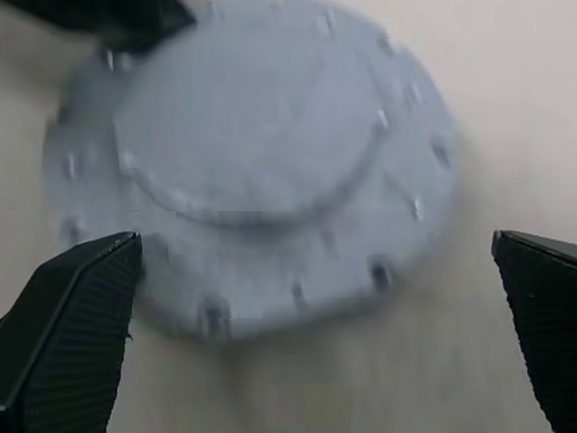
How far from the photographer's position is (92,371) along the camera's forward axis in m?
0.073

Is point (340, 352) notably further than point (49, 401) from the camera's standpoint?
Yes

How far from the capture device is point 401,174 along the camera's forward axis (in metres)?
0.120

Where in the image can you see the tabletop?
(545, 28)

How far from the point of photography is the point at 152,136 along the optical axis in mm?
120

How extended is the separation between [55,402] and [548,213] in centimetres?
13.1

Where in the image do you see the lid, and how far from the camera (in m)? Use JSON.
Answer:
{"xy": [262, 155], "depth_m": 0.116}

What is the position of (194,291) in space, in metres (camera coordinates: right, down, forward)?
(-0.019, 0.015, 0.105)

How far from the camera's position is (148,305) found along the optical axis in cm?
10.4

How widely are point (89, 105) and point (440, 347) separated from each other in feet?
0.337

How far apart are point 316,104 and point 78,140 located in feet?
0.187

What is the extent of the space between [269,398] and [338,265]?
0.035 meters

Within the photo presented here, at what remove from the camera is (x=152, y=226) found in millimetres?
111

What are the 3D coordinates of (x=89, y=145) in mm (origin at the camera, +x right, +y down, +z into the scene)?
(-47, -17, 121)

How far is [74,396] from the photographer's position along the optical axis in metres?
0.067

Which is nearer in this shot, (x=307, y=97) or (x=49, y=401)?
(x=49, y=401)

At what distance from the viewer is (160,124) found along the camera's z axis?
12.1 cm

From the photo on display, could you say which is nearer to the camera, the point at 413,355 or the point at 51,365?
the point at 51,365

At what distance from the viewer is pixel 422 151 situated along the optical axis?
0.404 feet
